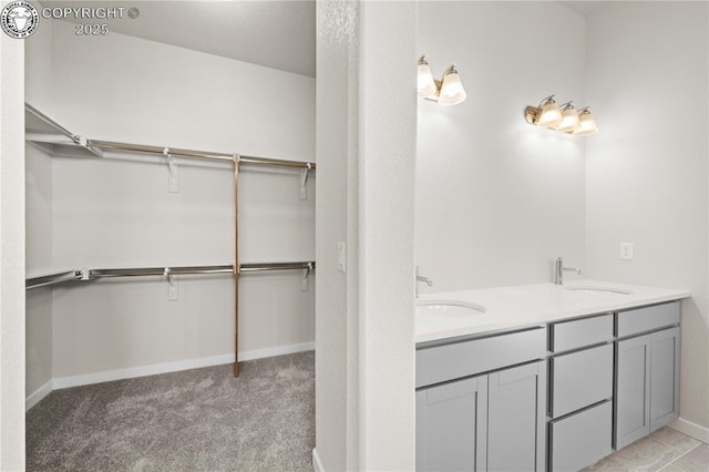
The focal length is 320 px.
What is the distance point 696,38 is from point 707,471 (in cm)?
239

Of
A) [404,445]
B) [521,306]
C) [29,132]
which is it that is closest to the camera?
[404,445]

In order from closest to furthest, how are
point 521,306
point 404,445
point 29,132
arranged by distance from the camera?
point 404,445
point 521,306
point 29,132

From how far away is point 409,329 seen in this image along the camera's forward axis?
1017 mm

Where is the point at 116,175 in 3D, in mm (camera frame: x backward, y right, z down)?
(-2428, -1825, -464)

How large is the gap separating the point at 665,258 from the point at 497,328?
1602 mm

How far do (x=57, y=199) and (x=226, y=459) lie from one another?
212 centimetres

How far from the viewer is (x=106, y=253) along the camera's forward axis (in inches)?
94.7

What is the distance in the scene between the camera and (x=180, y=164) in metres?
2.61

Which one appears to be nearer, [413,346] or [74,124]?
[413,346]

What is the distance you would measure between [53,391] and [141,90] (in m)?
2.32

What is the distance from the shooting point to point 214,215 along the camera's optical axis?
2.75 meters

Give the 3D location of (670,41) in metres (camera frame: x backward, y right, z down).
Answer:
(-1.98, 1.98, -1.22)

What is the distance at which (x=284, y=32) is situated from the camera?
8.05 ft

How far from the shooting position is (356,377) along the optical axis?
1.00 m

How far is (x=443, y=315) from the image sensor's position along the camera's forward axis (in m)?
1.63

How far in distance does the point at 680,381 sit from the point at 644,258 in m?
0.76

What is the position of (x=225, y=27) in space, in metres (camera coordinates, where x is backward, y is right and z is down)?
(-2.38, -0.97, -1.57)

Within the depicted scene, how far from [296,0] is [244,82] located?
96 cm

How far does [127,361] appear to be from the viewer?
8.15 feet

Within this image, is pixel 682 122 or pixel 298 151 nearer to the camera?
pixel 682 122

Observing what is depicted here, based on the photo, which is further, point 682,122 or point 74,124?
point 74,124

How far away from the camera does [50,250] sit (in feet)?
7.29
